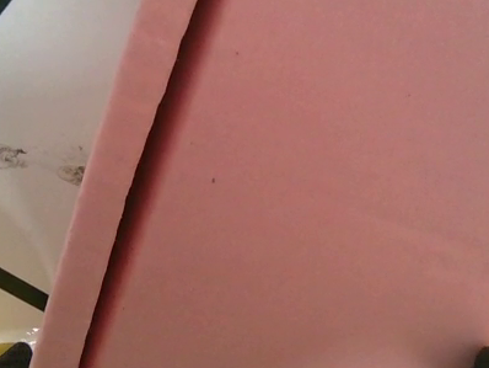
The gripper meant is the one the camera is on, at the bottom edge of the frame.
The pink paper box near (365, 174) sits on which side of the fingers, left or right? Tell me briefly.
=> Right!
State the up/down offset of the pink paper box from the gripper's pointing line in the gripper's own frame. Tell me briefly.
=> Just 3.0 centimeters up.
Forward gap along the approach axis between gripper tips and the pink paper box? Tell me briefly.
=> Something like 2.3 centimeters.
